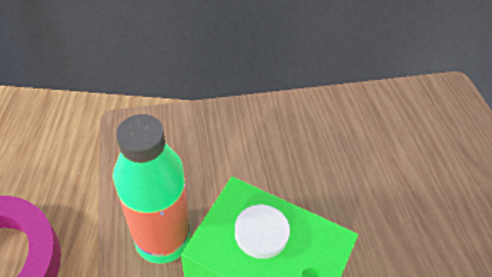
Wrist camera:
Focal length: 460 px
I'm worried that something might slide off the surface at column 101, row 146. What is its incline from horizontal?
3°

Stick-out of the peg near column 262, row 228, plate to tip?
8 millimetres

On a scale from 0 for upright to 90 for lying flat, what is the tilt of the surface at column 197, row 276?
0°

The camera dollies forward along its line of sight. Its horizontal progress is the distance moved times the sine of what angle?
39°

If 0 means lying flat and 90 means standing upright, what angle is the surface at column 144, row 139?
0°

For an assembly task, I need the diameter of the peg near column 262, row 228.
39 millimetres

